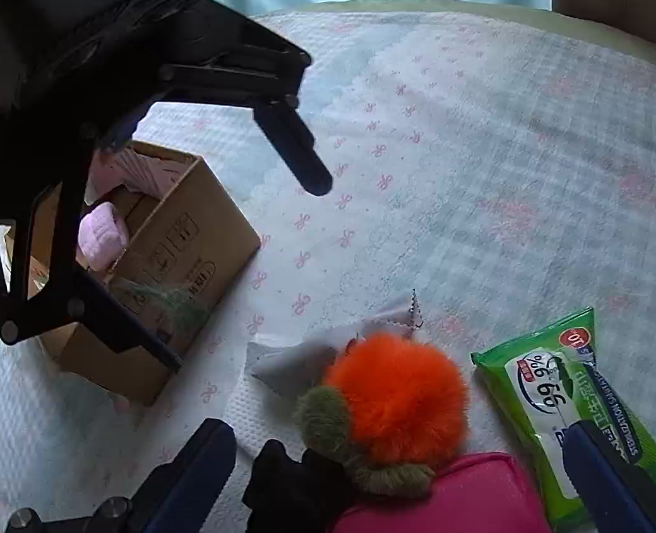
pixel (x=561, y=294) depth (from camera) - 20.3 centimeters
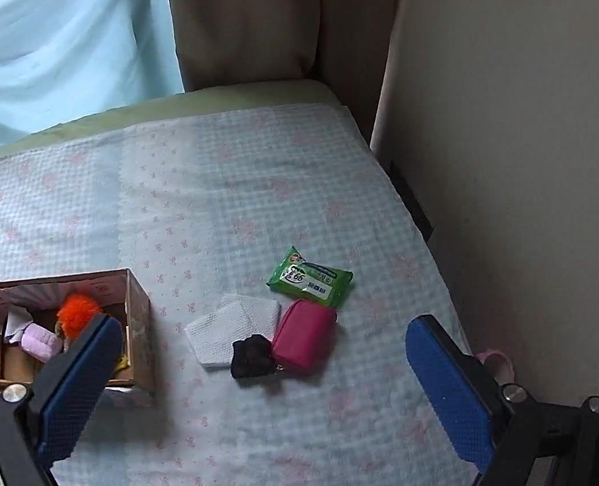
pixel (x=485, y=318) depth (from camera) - 65.0 centimeters
